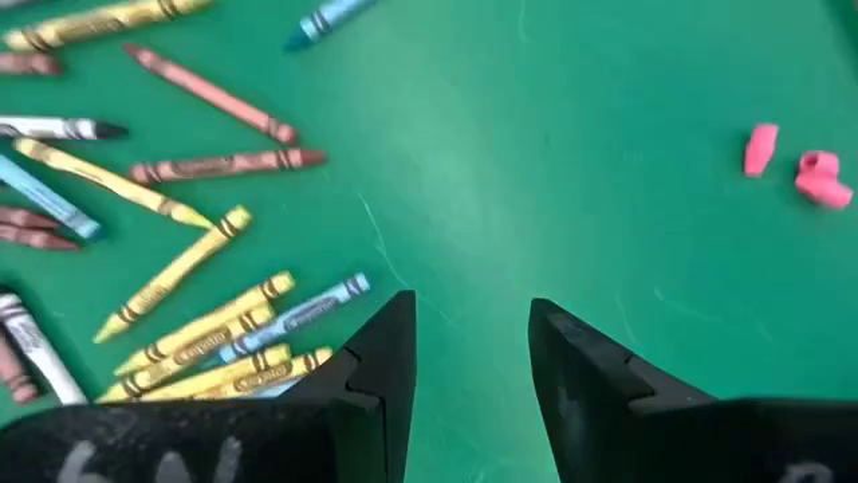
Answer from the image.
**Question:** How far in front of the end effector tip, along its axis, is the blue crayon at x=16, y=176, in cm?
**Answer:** 9.3 cm.

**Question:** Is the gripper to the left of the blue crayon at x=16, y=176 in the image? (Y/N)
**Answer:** N.

